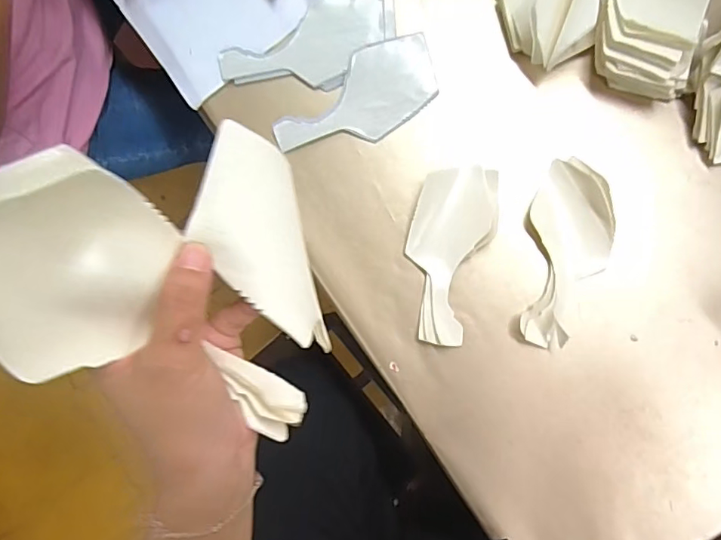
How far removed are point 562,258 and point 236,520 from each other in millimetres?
389

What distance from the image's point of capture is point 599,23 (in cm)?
49.6

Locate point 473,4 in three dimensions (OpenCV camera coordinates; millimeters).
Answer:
(119, -278, 545)

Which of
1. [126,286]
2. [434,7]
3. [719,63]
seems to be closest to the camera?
[126,286]

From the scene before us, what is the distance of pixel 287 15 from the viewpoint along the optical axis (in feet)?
1.85

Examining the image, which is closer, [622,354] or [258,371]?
[258,371]

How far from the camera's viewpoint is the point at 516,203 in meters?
0.53

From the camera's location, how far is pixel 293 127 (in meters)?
0.56

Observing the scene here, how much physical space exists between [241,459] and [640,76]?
1.579ft

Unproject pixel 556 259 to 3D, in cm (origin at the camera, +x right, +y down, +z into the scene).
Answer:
(19.5, -1.1, 51.7)

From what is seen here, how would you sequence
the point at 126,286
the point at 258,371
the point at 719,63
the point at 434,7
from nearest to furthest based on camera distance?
the point at 126,286, the point at 258,371, the point at 719,63, the point at 434,7

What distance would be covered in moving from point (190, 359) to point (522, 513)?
41.9cm

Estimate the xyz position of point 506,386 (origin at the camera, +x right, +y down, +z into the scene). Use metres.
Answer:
(0.146, 0.117, 0.521)

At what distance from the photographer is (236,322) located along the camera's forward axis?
27.7cm

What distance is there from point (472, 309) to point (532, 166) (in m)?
0.16

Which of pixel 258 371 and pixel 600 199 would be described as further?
pixel 600 199

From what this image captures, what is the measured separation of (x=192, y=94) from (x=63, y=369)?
0.43 meters

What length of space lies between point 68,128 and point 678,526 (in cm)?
83.6

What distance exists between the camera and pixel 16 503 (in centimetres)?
140.5

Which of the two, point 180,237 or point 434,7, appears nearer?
point 180,237

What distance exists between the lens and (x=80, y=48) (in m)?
0.68

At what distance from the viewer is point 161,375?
0.23 meters

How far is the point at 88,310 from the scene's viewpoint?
0.23m
